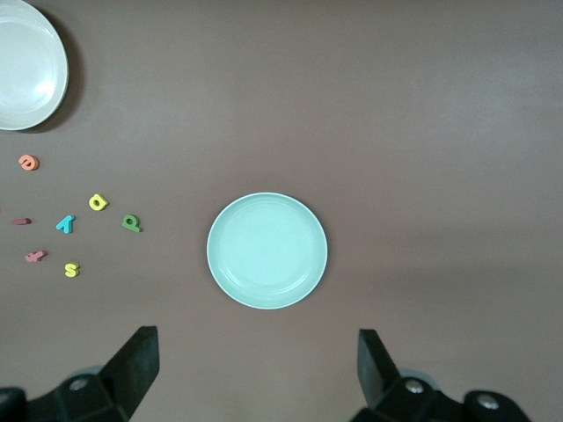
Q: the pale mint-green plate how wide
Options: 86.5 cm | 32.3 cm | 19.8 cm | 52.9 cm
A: 19.8 cm
